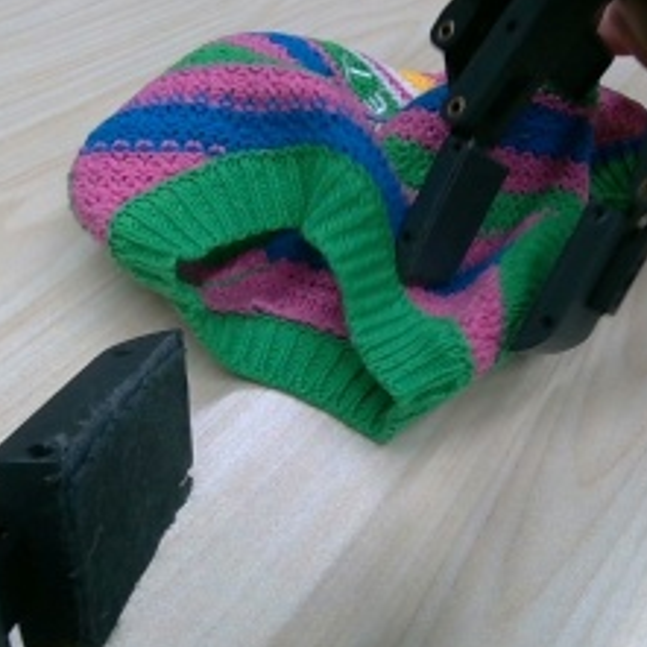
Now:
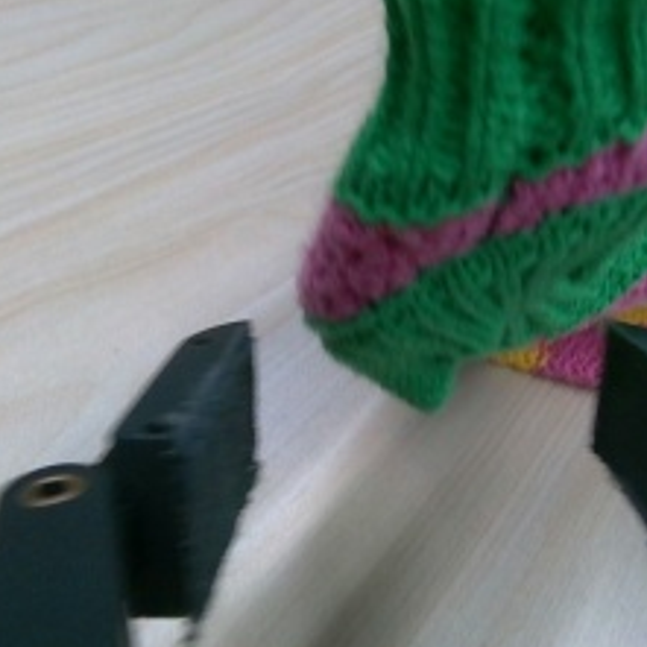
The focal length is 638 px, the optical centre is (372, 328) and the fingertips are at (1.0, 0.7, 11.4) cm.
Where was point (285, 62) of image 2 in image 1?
out of view
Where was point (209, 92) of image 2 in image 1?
[183, 18]
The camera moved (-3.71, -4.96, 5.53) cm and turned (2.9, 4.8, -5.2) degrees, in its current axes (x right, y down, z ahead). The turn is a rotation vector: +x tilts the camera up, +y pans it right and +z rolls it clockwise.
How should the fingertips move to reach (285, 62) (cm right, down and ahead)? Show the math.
Same point in image 1: out of view, so can't triangulate
Depth by eye: about 26.7 cm
Right of the camera = (x - centre x) * depth / focal length = (285 - 372) * 26.7 / 638 = -3.6 cm
Down from the camera = (y - centre y) * depth / focal length = (62 - 328) * 26.7 / 638 = -11.1 cm
Offset = (right, down, depth) - fingertips = (-3.6, -11.1, 26.7) - (1.0, 0.7, 11.4) = (-4.6, -11.8, 15.3) cm
Between the fingers? no
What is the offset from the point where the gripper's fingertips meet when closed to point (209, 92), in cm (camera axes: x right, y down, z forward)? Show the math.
Same point in image 1: (183, 18)
Lens distortion: small
Corrected for the turn = (183, 18) rotated by (-2.9, -4.8, 5.2) degrees = (157, 31)
Parallax in y = 31 - 92 = -61 px
Pixels from centre = 31 - 328 = -297 px
Depth = (focal length * move down - pixels from centre * move ahead) / parallax = (638 * (-4.96) - (-297) * 5.53) / (-61) = (-3164.48 - (-1642.41)) / (-61) = -1522.07 / (-61) = 25.0 cm
Right of the camera = (x - centre x) * depth / focal length = (209 - 372) * 25.0 / 638 = -6.4 cm
Down from the camera = (y - centre y) * depth / focal length = (92 - 328) * 25.0 / 638 = -9.2 cm
Offset = (right, down, depth) - fingertips = (-6.4, -9.2, 25.0) - (1.0, 0.7, 11.4) = (-7.4, -9.9, 13.6) cm
Between the fingers? no
